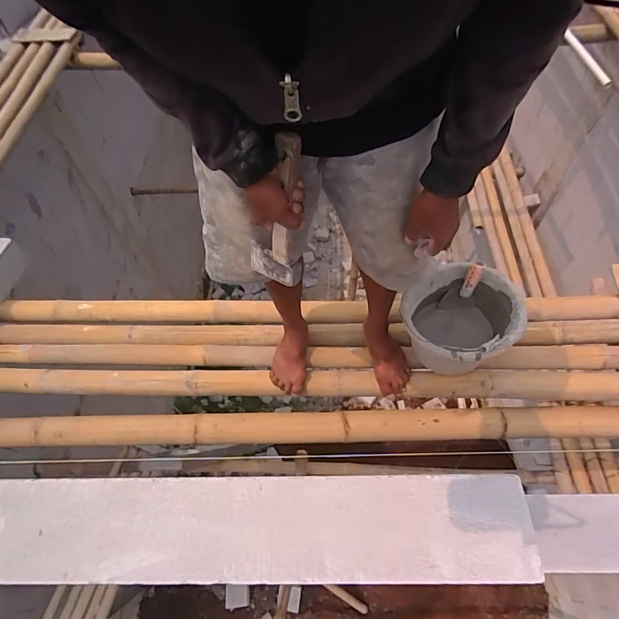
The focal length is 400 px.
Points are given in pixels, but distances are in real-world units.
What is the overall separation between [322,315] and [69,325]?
74.7 cm

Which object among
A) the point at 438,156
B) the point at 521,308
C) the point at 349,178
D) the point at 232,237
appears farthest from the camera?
the point at 521,308

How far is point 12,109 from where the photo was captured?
1.872 metres

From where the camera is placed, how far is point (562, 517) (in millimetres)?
592

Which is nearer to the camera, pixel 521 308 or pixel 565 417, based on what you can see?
pixel 521 308

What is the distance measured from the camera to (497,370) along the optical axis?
3.492ft

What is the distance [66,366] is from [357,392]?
0.816 meters

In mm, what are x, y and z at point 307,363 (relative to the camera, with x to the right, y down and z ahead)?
(-4, 147, 1089)

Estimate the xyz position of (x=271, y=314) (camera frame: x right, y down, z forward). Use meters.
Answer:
(-0.109, 0.015, 1.159)

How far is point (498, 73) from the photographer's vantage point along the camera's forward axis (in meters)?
0.413

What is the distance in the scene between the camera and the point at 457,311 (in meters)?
1.150

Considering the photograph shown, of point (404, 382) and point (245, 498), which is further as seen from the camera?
point (404, 382)

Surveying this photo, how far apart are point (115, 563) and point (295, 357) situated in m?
0.685

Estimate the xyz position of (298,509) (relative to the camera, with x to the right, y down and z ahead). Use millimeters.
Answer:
(-12, 212, 424)

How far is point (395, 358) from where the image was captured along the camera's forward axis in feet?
3.500

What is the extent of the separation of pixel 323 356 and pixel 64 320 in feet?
2.582

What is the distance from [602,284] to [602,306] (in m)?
0.105

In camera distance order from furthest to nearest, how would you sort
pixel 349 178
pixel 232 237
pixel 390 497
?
pixel 232 237, pixel 349 178, pixel 390 497

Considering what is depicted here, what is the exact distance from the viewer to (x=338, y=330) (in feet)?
3.754

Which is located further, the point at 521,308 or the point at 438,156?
the point at 521,308

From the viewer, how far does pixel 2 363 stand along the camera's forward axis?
114.8cm

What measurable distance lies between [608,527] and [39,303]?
1.457 m

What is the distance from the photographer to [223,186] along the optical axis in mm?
632
